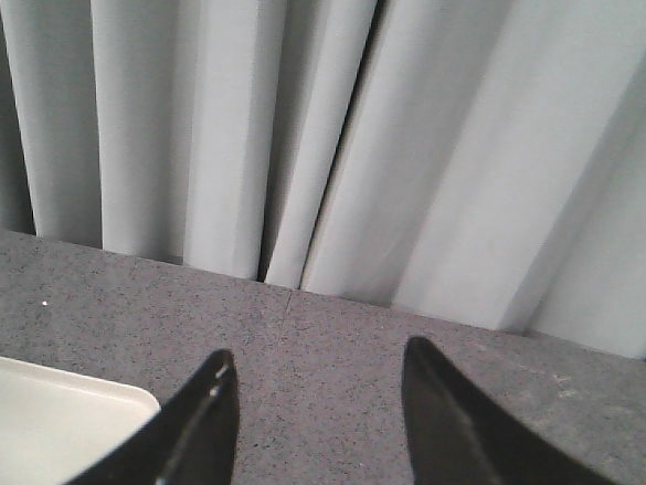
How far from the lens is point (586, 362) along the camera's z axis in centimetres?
62.8

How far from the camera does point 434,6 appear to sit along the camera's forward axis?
46.6 cm

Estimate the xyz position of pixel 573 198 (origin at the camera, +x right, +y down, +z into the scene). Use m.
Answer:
(0.246, -0.043, 0.541)

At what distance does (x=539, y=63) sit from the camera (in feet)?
1.633

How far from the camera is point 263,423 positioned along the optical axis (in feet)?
1.606

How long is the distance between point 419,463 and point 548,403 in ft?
1.731

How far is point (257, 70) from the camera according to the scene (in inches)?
19.78

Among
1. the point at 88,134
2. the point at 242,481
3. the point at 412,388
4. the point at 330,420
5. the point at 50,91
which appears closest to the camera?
the point at 412,388

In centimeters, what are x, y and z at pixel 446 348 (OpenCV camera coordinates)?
(13.7, 11.7, 60.6)

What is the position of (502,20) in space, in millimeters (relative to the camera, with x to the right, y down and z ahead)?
(162, -200, 494)

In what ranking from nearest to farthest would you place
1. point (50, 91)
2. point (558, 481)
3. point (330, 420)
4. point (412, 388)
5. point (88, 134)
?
1. point (558, 481)
2. point (412, 388)
3. point (330, 420)
4. point (50, 91)
5. point (88, 134)

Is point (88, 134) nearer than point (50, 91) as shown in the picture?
No

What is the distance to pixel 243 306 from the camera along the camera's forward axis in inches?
23.86

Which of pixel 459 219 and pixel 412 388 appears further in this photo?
pixel 459 219

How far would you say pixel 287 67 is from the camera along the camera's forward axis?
53.1cm

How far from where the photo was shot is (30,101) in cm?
55.9

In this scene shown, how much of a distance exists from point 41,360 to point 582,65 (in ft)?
1.813

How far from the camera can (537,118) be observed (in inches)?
20.39

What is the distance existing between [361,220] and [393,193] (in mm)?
45

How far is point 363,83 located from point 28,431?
0.419m

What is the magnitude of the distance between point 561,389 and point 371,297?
0.231 m

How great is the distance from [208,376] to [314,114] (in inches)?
17.70

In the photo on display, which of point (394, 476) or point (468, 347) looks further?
point (468, 347)
